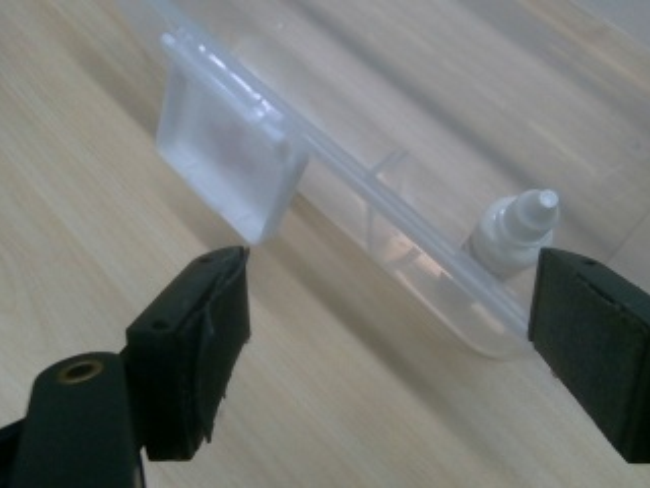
Question: Which is further off, the small white dropper bottle seen at <516, 232> or the point at <482, 198>?
Answer: the point at <482, 198>

Question: How far off is the point at <553, 27> from whoever took this picture? No need to be exact.
Answer: 261 mm

Question: What distance separates the point at <118, 330> from the small white dropper bottle seen at <516, 232>? No need to be exact.
Answer: 198 mm

Question: What is the distance between the camera and the point at <311, 267>? No need to be exact.
Answer: 234 mm

Question: Length of the straight line joining the point at <445, 135> and the point at <553, 27>? No need to be exact.
Answer: 101 mm

Question: What's the z-distance of the point at <256, 257> from the camera? No need to be exact.
Answer: 238 mm

Question: Quick one: depth of the point at <445, 135>? No need to be exact.
Answer: 248 mm

